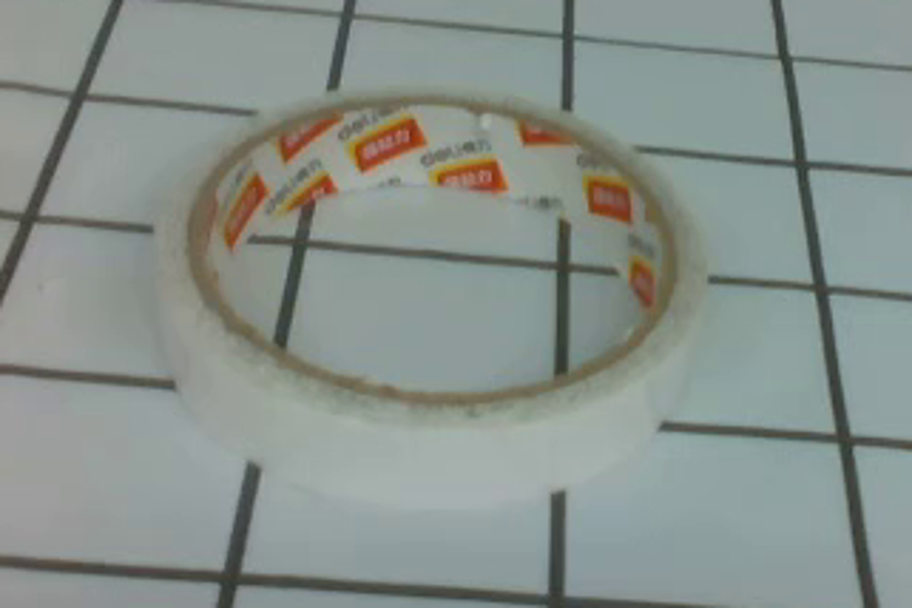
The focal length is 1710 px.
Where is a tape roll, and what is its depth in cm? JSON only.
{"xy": [345, 436], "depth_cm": 26.5}
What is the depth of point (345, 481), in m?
0.270
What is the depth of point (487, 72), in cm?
36.9
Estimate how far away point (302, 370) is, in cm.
26.8
